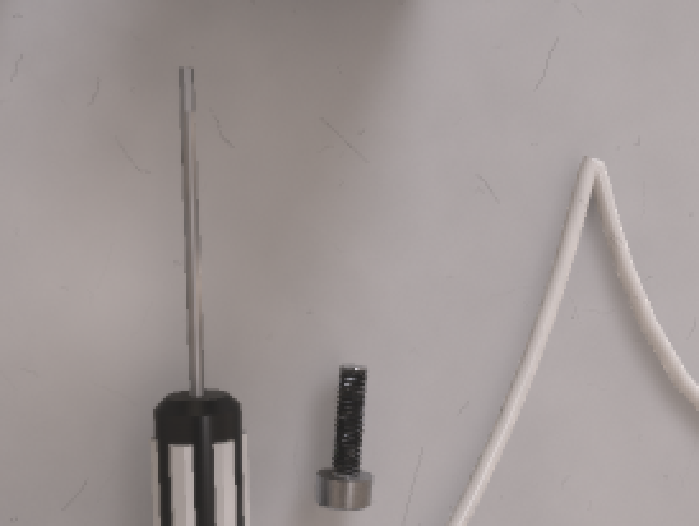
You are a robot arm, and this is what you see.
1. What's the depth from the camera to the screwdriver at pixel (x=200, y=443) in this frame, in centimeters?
26.9
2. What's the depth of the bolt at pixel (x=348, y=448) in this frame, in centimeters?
29.5
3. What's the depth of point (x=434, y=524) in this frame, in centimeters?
31.7
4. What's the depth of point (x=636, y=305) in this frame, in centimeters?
33.0
